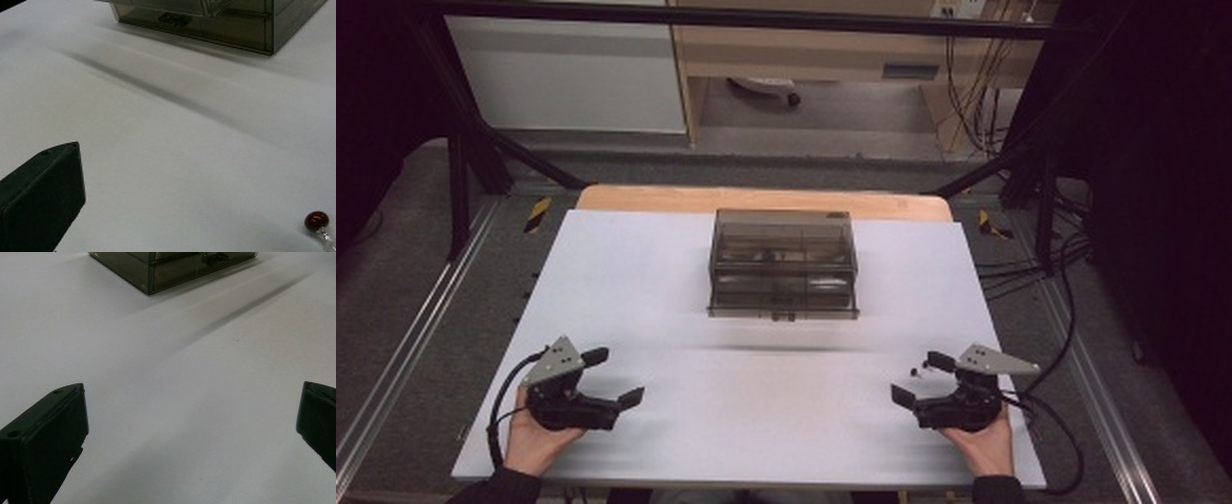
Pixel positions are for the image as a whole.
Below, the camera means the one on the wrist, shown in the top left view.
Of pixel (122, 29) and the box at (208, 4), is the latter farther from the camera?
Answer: no
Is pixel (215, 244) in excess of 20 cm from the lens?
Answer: no
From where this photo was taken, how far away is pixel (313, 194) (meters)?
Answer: 0.140
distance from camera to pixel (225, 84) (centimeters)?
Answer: 22.7
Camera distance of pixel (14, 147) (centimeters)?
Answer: 24.3
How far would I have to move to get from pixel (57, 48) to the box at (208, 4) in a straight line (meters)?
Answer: 0.275
